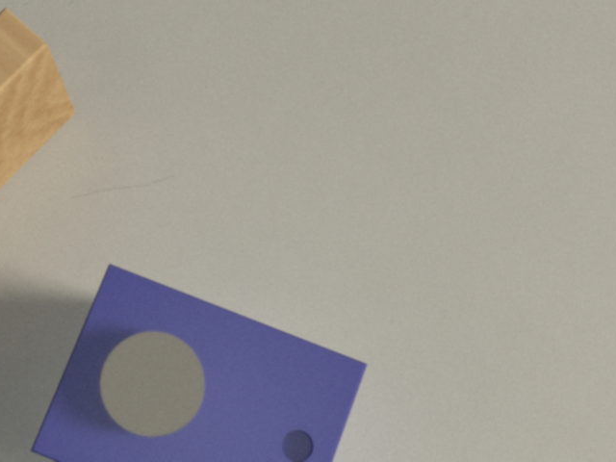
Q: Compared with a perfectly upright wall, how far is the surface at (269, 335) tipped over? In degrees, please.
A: 90
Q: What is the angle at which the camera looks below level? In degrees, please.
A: 77
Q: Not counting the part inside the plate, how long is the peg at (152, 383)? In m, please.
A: 0.008
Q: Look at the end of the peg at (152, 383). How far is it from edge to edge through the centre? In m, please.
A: 0.026
